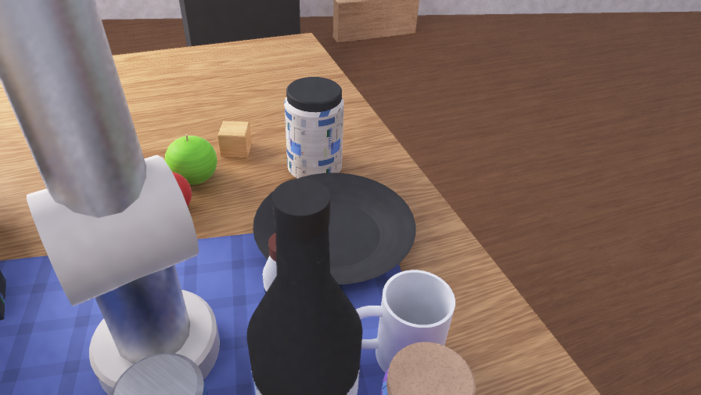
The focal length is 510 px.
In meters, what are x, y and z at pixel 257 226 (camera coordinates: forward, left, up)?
(0.649, 0.117, -0.036)

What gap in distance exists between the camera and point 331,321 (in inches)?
12.04

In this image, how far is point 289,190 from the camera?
0.268 metres

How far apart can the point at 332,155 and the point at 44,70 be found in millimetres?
445

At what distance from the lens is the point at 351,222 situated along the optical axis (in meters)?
0.688

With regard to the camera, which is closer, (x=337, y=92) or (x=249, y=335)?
(x=249, y=335)

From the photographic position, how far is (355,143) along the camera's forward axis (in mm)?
839

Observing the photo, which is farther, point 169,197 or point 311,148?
point 311,148

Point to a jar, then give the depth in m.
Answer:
(314, 126), 0.688 m

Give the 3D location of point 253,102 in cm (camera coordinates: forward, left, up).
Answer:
(92.8, 17.4, 17.2)

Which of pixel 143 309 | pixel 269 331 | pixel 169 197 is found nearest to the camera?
pixel 269 331

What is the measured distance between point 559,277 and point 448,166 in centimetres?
70.1

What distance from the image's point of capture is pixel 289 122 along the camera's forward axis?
70.4 cm

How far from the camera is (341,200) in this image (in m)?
0.719

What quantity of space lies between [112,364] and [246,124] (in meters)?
0.418

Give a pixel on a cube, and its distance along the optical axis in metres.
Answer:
(235, 139), 0.774 metres

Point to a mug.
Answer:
(412, 306)

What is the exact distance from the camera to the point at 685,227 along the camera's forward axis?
2027 mm

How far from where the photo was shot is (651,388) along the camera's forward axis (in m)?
1.486

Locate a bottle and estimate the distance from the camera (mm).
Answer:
(303, 306), 295 mm

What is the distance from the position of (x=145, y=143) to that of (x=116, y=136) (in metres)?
0.488
